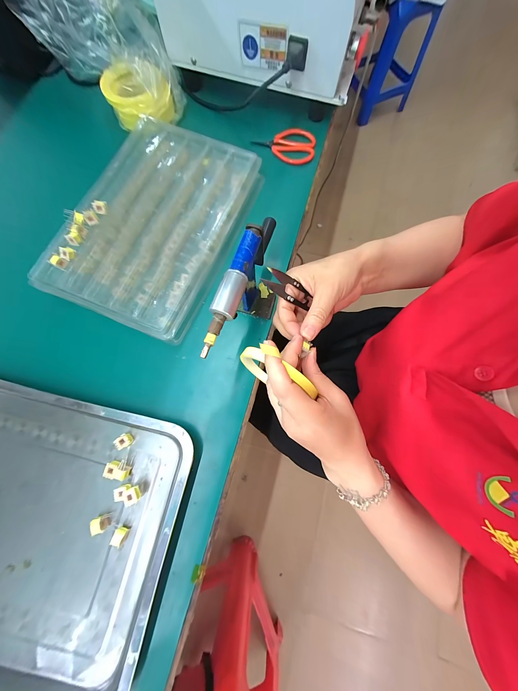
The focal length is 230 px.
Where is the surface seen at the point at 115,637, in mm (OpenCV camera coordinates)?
(-156, 318, 247)

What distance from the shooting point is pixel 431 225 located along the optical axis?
0.981 ft

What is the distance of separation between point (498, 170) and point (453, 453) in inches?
86.78

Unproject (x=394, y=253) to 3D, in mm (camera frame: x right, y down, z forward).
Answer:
(159, -108, 268)

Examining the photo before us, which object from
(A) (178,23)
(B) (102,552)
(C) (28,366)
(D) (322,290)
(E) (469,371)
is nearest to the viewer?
(E) (469,371)

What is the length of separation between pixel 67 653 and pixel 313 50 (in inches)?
39.86

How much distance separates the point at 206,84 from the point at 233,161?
0.194 meters

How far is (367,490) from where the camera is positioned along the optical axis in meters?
0.218

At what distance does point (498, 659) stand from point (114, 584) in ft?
1.191

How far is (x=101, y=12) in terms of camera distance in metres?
0.352

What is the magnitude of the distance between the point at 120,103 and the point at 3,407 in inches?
20.03

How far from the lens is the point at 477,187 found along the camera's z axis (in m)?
1.488

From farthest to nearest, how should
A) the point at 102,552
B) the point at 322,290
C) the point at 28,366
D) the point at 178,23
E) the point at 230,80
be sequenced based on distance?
the point at 230,80 → the point at 178,23 → the point at 28,366 → the point at 102,552 → the point at 322,290

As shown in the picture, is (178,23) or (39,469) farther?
(178,23)

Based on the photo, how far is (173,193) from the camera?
35.7 centimetres

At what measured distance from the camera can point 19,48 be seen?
0.404 meters

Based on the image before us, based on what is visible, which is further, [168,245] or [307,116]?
[307,116]

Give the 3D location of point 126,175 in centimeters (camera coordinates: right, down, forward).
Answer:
(-21.0, -26.9, 35.9)

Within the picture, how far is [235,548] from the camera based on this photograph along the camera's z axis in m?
0.830

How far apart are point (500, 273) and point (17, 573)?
22.28 inches

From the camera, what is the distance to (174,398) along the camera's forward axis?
320 mm

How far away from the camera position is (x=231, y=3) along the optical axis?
38.1 cm

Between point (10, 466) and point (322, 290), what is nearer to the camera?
point (322, 290)
